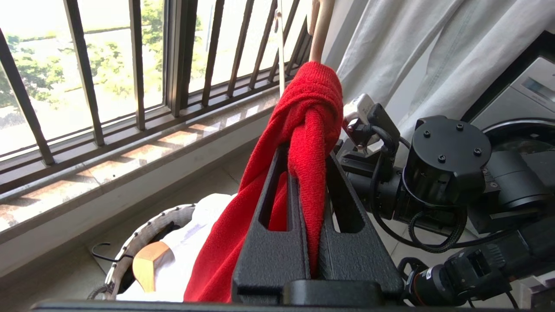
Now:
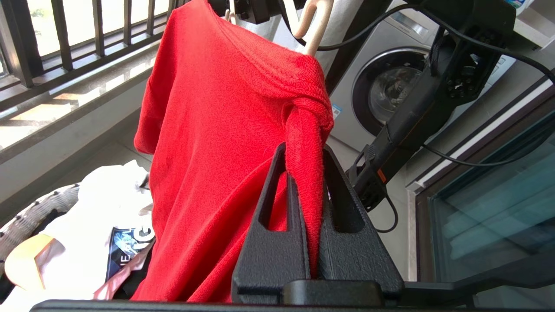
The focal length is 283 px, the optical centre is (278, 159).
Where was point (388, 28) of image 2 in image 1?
[517, 96]
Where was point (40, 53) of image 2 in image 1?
[189, 91]
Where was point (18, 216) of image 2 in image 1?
[149, 221]
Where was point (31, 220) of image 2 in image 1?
[155, 227]
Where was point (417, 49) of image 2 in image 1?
[552, 122]
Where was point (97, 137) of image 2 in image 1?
[210, 162]
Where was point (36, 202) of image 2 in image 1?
[162, 213]
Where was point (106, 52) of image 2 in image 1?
[234, 93]
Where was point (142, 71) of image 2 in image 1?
[256, 112]
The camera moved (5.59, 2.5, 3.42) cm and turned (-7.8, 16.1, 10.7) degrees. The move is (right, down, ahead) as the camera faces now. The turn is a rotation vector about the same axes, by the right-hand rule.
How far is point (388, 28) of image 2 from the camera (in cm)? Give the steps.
In image 1: (517, 96)
Lens distortion: small
With the camera's turn undone = (517, 96) rotated by (7.8, -16.1, -10.7) degrees = (396, 36)
Disparity in x = 396 - 388 = 8 px, too small to triangulate
Depth by eye ≈ 126.8 cm
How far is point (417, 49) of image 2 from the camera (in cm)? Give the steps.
In image 1: (552, 122)
Lens distortion: small
With the camera's turn undone = (552, 122) rotated by (7.8, -16.1, -10.7) degrees = (422, 56)
Disparity in y = 56 - 49 = 7 px, too small to triangulate
Depth by eye ≈ 127.2 cm
